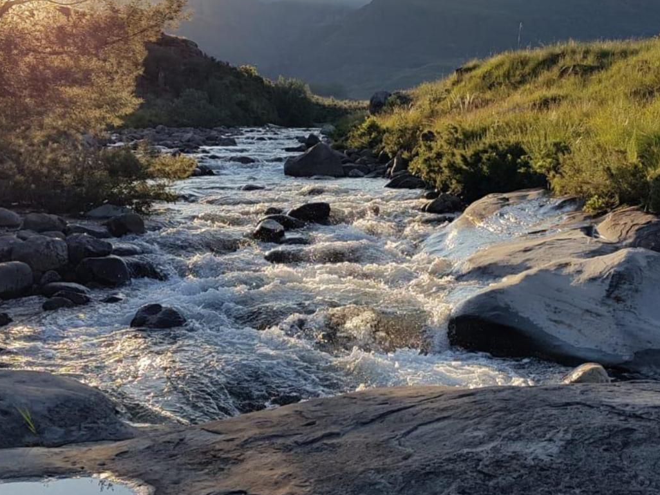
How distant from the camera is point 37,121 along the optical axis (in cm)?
1405

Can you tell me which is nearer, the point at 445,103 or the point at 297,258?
the point at 297,258

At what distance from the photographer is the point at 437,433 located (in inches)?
132

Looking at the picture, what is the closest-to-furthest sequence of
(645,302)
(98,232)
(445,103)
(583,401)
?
1. (583,401)
2. (645,302)
3. (98,232)
4. (445,103)

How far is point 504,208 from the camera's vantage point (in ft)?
35.0

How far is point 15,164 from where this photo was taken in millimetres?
12293

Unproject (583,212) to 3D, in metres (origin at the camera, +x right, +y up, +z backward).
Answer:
(3.42, 0.47, -9.47)

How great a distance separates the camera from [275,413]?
14.1 ft

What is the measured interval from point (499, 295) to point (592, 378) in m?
1.49

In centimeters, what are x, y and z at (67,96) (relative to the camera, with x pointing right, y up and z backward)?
(-523, 302, -1445)

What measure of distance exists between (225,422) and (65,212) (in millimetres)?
8980

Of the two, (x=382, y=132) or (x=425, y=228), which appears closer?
(x=425, y=228)

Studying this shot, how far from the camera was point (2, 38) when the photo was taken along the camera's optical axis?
43.7ft

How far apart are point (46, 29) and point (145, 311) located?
29.5ft

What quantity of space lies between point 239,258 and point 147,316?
2.73 m

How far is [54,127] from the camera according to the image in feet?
46.9

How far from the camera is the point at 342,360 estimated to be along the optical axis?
6490 millimetres

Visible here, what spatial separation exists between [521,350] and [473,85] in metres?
18.4

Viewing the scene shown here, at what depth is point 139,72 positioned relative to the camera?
1598 cm

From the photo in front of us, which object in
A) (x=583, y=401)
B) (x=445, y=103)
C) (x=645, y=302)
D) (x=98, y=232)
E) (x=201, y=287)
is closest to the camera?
(x=583, y=401)

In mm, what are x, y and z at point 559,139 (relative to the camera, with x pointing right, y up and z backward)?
(3936, 1849, -11939)

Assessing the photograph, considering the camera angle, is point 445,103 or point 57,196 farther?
point 445,103

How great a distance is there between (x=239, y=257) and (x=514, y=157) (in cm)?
527
